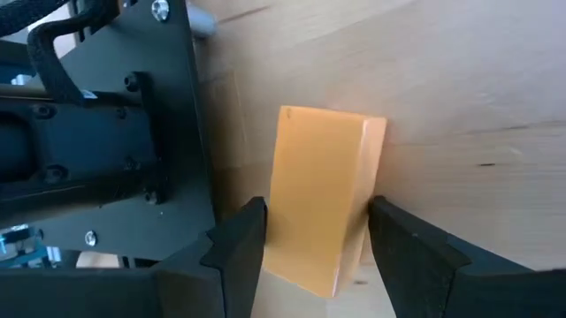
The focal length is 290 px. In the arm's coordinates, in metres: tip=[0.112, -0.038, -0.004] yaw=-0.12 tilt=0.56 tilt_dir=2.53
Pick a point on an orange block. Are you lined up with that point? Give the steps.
Orange block: pixel (323, 203)
Spot straight below the gripper: (312, 212)
Offset right in the image ≈ 0.007 m
Offset up in the image ≈ 0.005 m
Image right, in the arm's axes = (cos(yaw), sin(yaw)) = (cos(-0.12), sin(-0.12)) = (0.993, -0.120)
Image up, in the arm's axes = (-sin(yaw), cos(yaw)) = (0.120, 0.993)
Move = offset right × image right + offset up × image up = 0.007 × (0.993, -0.120) + 0.005 × (0.120, 0.993) = (0.008, 0.004) m
New position = tip + move = (0.112, -0.038) + (0.008, 0.004) = (0.120, -0.034) m
Distance to move = √(0.008² + 0.004²) = 0.009 m
Lined up (within 0.02 m)? 0.009 < 0.02, so yes
